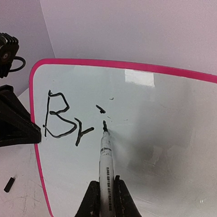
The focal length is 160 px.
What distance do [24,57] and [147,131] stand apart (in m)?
0.685

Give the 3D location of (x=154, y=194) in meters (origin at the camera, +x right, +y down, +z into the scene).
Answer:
(0.046, 0.085, 0.135)

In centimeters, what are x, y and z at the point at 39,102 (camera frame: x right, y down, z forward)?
(-7.5, -0.7, 15.7)

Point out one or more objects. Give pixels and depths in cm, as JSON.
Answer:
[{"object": "marker", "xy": [105, 156], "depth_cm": 10.4}]

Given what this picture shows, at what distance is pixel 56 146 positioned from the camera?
0.538 ft

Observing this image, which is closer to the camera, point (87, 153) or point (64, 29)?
point (87, 153)

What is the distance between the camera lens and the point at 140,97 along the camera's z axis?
0.387ft

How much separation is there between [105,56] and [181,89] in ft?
1.804

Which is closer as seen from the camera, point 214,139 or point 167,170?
point 214,139

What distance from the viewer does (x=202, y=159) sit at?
11.0 cm

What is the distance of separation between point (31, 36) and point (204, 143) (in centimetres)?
74.8

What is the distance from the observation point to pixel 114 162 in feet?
0.465

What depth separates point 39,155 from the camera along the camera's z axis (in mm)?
181

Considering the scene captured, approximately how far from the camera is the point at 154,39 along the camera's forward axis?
46.0 cm

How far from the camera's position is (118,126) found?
0.131 metres

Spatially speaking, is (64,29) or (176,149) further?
(64,29)

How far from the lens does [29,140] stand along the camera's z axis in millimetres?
168
